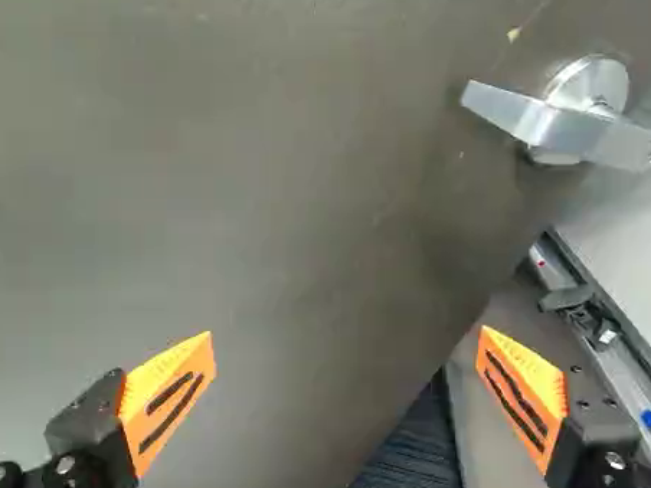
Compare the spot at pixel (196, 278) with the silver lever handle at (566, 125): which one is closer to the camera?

silver lever handle at (566, 125)

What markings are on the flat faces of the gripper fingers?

Two dark stripes on each

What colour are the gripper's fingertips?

The gripper's fingertips are bright orange.

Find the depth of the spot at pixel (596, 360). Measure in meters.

0.599

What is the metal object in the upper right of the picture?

A lever door handle

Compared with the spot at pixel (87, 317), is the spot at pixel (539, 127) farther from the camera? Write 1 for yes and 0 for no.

0

